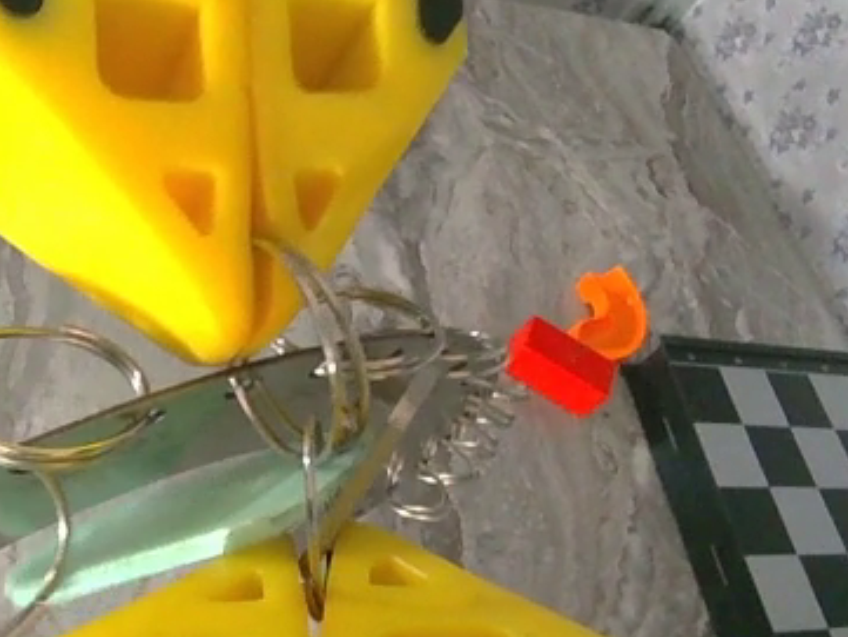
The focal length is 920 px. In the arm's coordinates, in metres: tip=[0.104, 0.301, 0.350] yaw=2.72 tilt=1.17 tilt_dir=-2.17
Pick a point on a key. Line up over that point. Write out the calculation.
Key: pixel (163, 532)
Spot straight below the gripper: below the picture
Offset right in the picture ≈ -0.013 m
Offset up in the picture ≈ 0.009 m
Picture right, in the arm's axes = (cos(yaw), sin(yaw)) = (cos(2.72), sin(2.72)) = (-0.912, 0.409)
Picture up, in the arm's axes = (-sin(yaw), cos(yaw)) = (-0.409, -0.912)
Move = offset right × picture right + offset up × picture up = -0.013 × (-0.912, 0.409) + 0.009 × (-0.409, -0.912) = (0.008, -0.014) m
Goal = tip + move = (0.104, 0.301) + (0.008, -0.014) = (0.112, 0.287) m
Length of the move = √(0.008² + (-0.014)²) = 0.016 m
Lined up before the move (within 0.02 m)? 0.016 < 0.02, so yes
